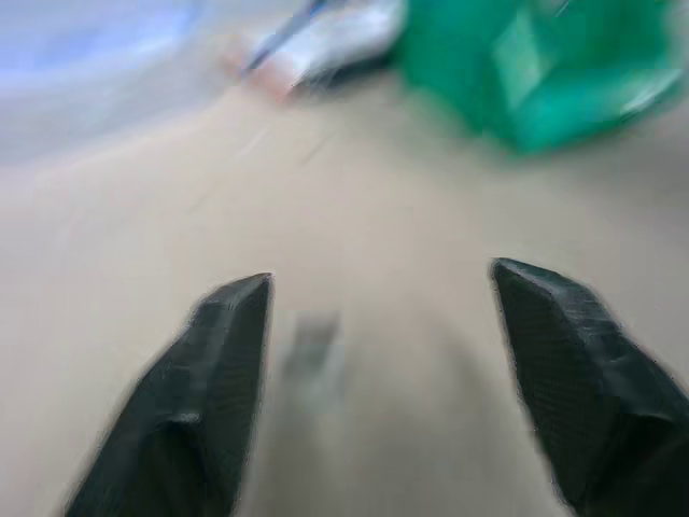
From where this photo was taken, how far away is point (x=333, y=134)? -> 30.0 cm
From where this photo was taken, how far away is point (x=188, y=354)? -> 6.6 cm
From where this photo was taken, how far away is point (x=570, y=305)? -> 7.1 cm
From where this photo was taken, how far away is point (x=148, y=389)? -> 6.2 cm
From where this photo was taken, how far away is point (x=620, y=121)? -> 24.9 cm
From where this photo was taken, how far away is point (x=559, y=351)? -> 7.0 cm
